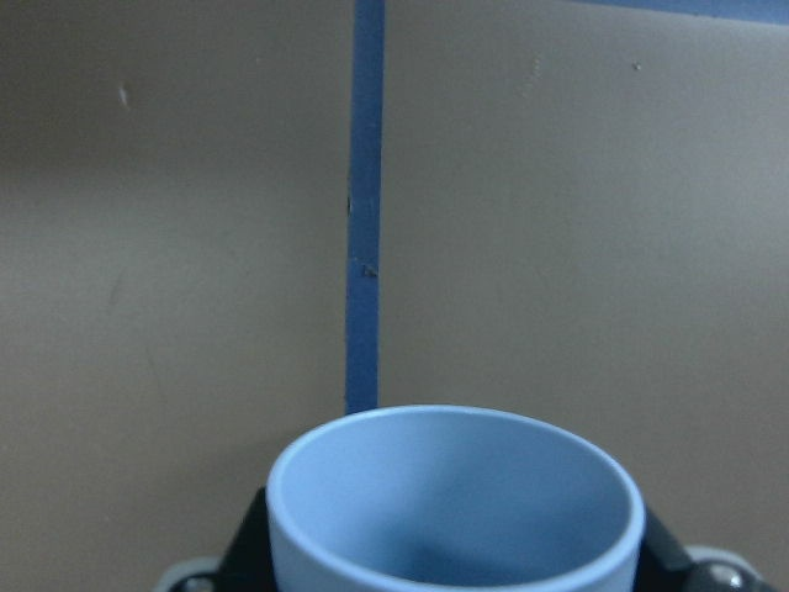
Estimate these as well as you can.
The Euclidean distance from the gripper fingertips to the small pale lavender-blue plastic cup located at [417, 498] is 1.7 centimeters.
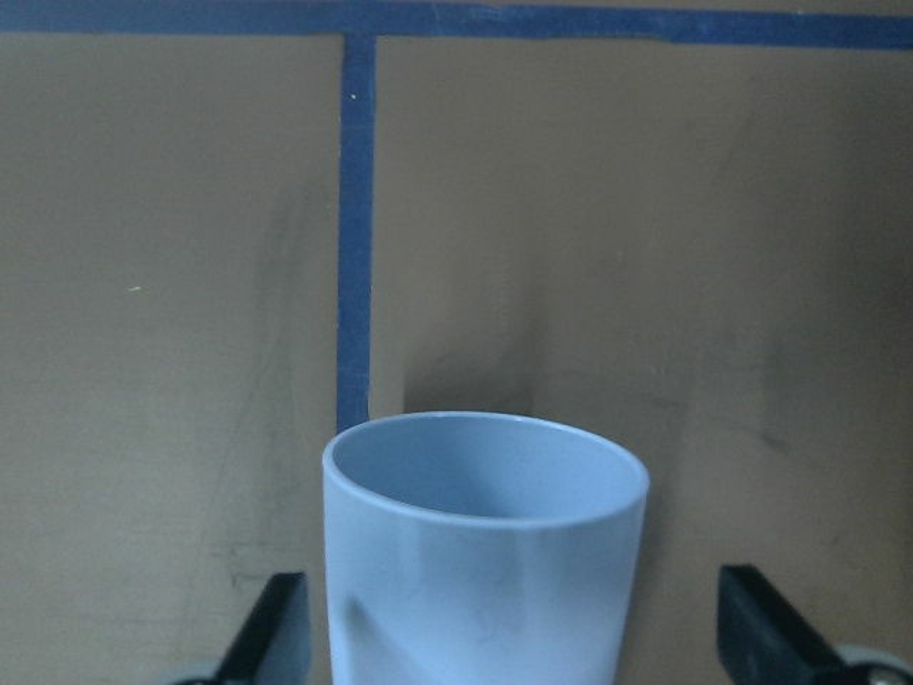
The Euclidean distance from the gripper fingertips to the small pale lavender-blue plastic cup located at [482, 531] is 3.8 centimeters.
